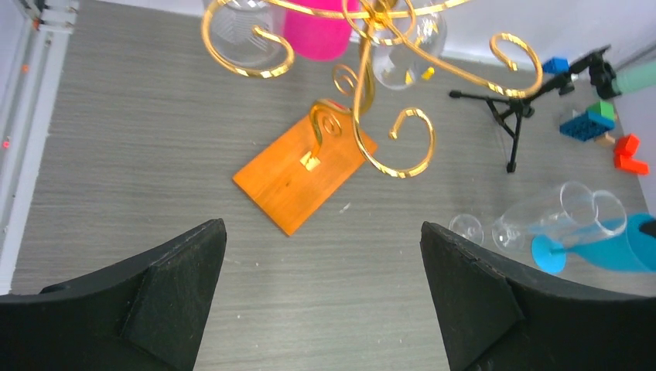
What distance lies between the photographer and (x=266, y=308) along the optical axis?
1.513ft

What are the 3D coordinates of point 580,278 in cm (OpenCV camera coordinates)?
(46.4, 16.9, 60.6)

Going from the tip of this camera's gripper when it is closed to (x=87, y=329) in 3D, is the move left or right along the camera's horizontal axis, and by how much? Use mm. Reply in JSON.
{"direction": "left", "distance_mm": 43}

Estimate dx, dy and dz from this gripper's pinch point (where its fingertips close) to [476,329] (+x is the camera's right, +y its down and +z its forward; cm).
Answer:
(4.5, 2.2, -5.5)

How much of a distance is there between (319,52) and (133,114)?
307 mm

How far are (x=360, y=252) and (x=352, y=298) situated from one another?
0.070 metres

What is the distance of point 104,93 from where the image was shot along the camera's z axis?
49.3 cm

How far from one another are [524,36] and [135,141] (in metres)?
0.753

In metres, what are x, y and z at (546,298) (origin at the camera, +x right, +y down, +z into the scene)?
(0.043, 0.022, 0.065)

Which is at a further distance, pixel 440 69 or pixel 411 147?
pixel 440 69

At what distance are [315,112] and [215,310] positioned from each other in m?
0.292

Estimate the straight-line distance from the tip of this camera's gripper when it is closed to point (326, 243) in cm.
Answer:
36.7

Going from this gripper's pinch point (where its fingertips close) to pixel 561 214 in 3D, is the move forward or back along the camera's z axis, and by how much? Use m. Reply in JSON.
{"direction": "forward", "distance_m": 0.237}

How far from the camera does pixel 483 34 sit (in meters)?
0.671

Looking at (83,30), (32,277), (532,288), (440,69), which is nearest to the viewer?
(532,288)

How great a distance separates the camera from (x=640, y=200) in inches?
27.73

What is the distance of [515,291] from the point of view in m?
0.075

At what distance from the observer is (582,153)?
0.703m

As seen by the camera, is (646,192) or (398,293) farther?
(646,192)

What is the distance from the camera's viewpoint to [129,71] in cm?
51.3

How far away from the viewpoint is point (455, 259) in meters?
0.109

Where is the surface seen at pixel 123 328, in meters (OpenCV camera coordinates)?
(-0.047, 0.032, 0.075)

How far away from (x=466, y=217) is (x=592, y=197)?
20.9 cm

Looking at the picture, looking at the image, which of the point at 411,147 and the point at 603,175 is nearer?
the point at 411,147

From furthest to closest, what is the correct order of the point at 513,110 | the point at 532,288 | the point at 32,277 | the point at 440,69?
the point at 440,69 → the point at 513,110 → the point at 32,277 → the point at 532,288

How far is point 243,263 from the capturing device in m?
0.471

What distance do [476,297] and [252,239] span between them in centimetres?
42.1
